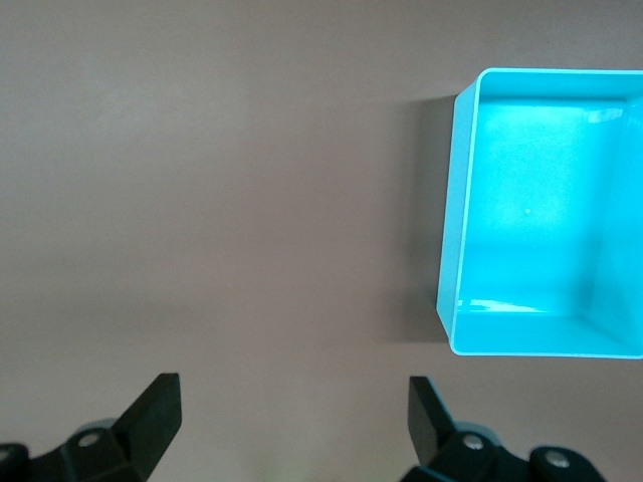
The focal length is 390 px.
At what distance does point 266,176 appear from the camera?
50.0 cm

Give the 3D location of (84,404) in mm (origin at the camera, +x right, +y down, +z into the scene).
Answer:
(-361, 244, 581)

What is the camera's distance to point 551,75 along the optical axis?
390 mm

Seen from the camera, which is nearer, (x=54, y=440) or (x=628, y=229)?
(x=628, y=229)

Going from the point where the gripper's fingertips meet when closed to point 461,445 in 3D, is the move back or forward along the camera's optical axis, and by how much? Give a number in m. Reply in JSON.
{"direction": "back", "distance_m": 0.060}

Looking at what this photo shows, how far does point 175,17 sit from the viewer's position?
1.518ft

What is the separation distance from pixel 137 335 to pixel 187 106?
1.073 ft

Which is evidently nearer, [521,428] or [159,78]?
[159,78]

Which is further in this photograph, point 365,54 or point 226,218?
point 226,218

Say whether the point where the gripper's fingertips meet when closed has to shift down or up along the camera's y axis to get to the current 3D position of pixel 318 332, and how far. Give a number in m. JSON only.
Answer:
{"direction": "down", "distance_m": 0.068}

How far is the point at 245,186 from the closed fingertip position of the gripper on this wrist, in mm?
375

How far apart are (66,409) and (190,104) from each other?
490 mm

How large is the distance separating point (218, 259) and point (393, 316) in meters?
0.253

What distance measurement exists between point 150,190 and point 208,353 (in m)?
0.243

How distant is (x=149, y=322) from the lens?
55.0cm

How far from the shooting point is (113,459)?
0.325 ft

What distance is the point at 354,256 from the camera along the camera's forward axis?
0.523 metres

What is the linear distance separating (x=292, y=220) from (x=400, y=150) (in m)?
0.164

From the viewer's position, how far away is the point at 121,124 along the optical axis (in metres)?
0.490

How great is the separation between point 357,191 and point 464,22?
0.237m

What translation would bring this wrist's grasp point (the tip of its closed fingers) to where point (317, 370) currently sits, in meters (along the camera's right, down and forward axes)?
(0.002, 0.125, 0.398)

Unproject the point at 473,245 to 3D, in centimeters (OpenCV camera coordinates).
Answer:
(20.3, 0.4, 52.8)

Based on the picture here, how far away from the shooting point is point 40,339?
55.9cm

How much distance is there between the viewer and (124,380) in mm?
571

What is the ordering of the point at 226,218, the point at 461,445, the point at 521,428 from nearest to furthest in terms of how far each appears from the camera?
the point at 461,445
the point at 226,218
the point at 521,428

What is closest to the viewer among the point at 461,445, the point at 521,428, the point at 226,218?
the point at 461,445

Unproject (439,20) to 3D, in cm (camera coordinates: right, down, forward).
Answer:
(13.7, -26.5, 45.9)
